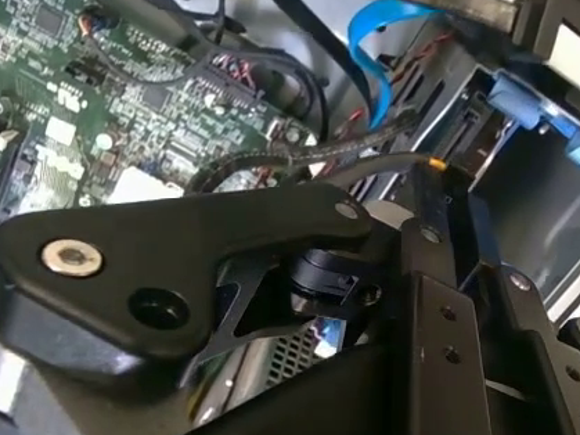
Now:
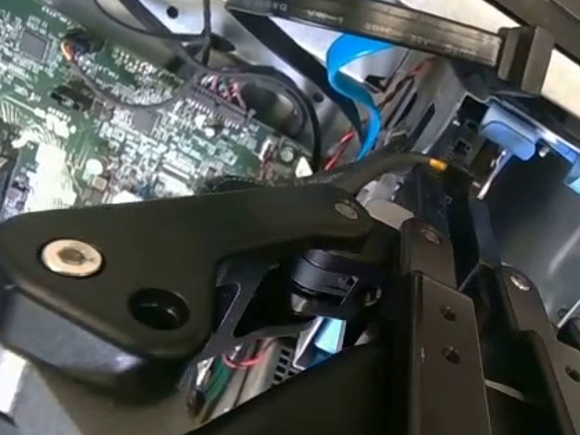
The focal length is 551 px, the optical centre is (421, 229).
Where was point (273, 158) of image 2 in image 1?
[279, 138]
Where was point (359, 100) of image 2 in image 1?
[372, 74]
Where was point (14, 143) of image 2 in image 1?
[25, 116]
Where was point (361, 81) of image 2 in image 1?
[374, 58]
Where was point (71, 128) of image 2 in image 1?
[82, 102]
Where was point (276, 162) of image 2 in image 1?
[282, 142]
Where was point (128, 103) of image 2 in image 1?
[139, 80]
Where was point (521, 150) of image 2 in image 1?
[526, 119]
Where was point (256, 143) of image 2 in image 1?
[263, 123]
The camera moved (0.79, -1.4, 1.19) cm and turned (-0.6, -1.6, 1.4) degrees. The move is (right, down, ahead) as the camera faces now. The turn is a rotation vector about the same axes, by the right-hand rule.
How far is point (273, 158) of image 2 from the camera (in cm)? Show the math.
Match in image 1: (279, 138)
Lens distortion: small
Without the rotation = (279, 138) rotated by (0.6, 1.6, -1.4) degrees = (293, 136)
Parallax in y = 136 - 158 = -22 px
Pixels from centre = 136 - 229 = -93 px
Depth = (focal length * move down - pixels from centre * move ahead) / parallax = (551 * (-1.4) - (-93) * 1.19) / (-22) = (-771.4 - (-110.67)) / (-22) = -660.73 / (-22) = 30.0 cm
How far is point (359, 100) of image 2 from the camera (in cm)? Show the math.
Match in image 1: (372, 74)
Lens distortion: small
Without the rotation = (372, 74) rotated by (0.6, 1.6, -1.4) degrees = (384, 69)
Parallax in y = 69 - 100 = -31 px
Pixels from centre = 69 - 229 = -160 px
Depth = (focal length * move down - pixels from centre * move ahead) / parallax = (551 * (-1.4) - (-160) * 1.19) / (-31) = (-771.4 - (-190.4)) / (-31) = -581 / (-31) = 18.7 cm
